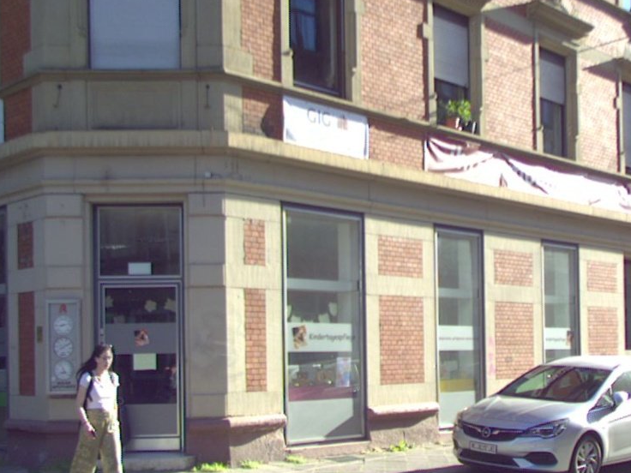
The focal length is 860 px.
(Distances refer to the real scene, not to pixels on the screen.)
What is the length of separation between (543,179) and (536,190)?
577 millimetres

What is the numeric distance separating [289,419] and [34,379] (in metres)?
3.41

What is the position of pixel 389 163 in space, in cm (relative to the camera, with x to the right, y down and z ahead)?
(115, -108, 1329)

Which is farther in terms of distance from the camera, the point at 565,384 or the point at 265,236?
the point at 265,236

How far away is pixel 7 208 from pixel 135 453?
12.1 ft

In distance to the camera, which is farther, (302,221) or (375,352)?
(302,221)

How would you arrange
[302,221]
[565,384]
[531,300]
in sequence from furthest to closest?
[531,300] > [302,221] > [565,384]

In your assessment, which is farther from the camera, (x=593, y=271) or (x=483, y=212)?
(x=593, y=271)

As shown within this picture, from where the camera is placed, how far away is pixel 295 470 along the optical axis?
10.3m

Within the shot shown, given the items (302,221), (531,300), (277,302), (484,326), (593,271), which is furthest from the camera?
(593,271)

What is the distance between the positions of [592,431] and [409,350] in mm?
3885

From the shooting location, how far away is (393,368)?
1315 cm

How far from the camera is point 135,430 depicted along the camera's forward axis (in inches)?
443

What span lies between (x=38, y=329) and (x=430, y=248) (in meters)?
6.27

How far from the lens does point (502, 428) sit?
10095mm

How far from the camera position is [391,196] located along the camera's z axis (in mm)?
13538

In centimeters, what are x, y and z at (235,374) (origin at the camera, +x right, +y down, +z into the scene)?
(-105, 177, 1116)

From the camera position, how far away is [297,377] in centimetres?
1235

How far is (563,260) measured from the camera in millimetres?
17119

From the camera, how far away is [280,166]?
12114 millimetres

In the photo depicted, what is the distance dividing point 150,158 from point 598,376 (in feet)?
21.1

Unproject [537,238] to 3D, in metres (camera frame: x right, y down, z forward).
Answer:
(4.17, 0.04, 16.03)

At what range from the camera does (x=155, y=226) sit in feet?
45.2
